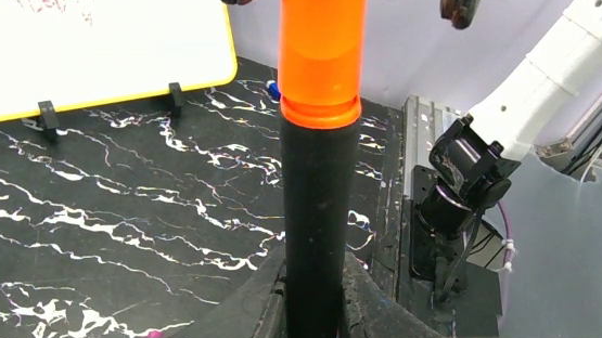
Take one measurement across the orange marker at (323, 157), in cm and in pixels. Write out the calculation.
Physical size ~ 1.5 cm
Opposite edges: (283, 156), (354, 159)
Size in pixels = sqrt((354 - 283)**2 + (159 - 156)**2) = 71 px
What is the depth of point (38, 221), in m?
0.442
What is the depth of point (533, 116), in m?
0.467
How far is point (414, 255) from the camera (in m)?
0.551
